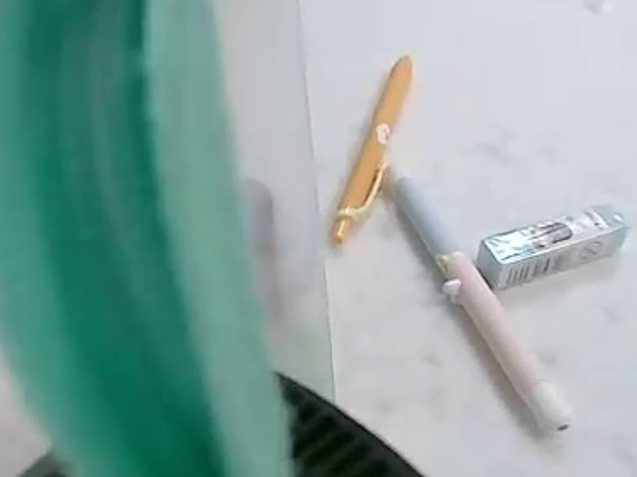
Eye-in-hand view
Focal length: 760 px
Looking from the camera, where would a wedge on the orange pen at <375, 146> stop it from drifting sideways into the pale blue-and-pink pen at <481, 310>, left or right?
right
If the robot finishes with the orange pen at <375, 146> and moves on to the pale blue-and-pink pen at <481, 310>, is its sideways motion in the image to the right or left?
right
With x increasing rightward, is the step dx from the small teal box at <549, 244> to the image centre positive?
no
